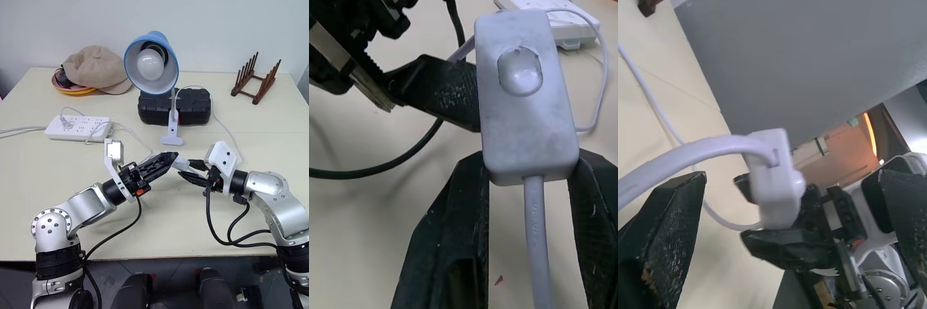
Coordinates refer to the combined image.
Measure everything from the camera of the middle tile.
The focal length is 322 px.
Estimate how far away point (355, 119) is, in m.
0.267
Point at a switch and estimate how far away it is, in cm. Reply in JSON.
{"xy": [522, 94], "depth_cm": 9.2}
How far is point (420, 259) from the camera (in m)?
0.061
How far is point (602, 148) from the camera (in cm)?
28.0
